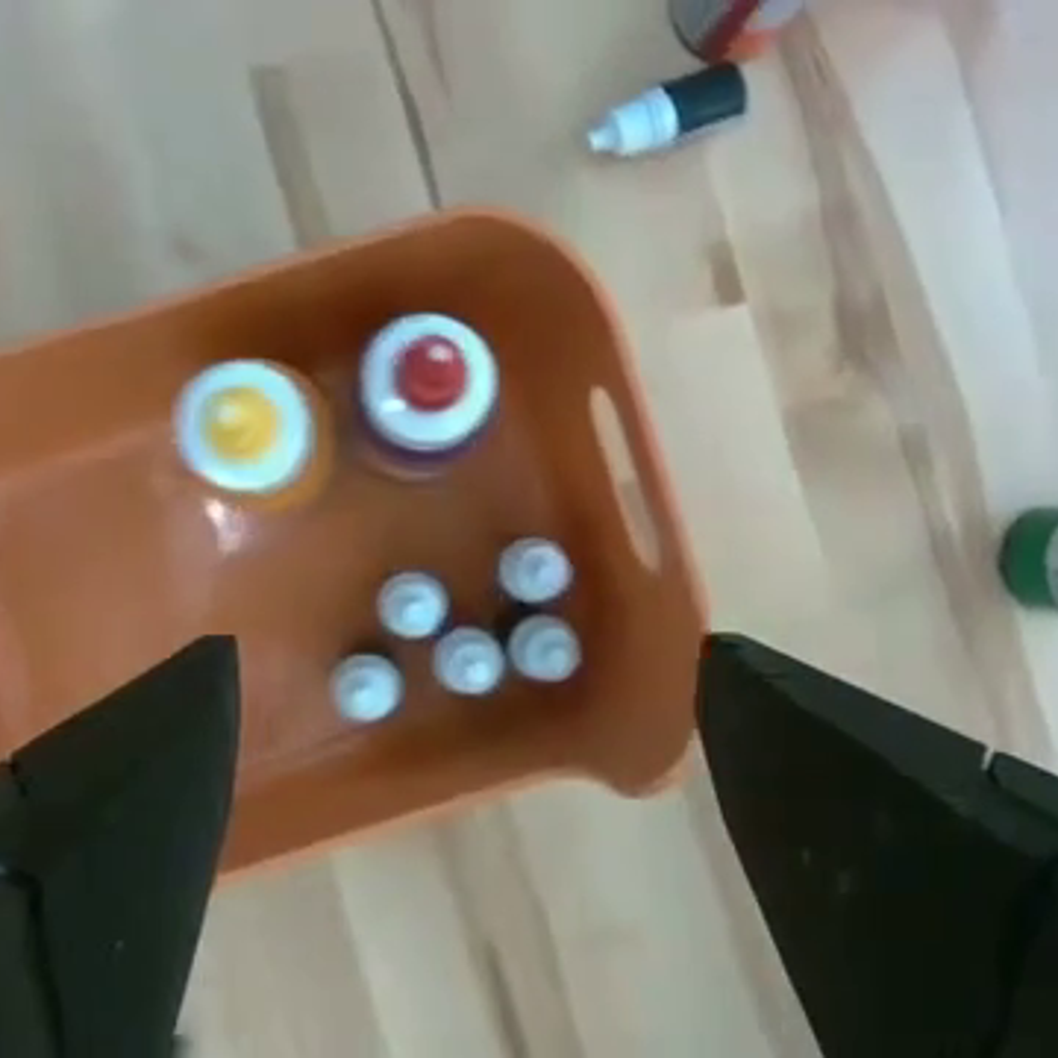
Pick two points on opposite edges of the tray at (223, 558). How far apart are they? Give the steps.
Physical span ≈ 14.4 cm
Endpoints: (150, 307), (309, 848)
Apparent span = sqrt((309 - 150)^2 + (848 - 307)^2) = 564 px
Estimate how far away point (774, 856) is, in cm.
9.5
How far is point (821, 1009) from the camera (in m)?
0.089
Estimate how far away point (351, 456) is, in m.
0.294
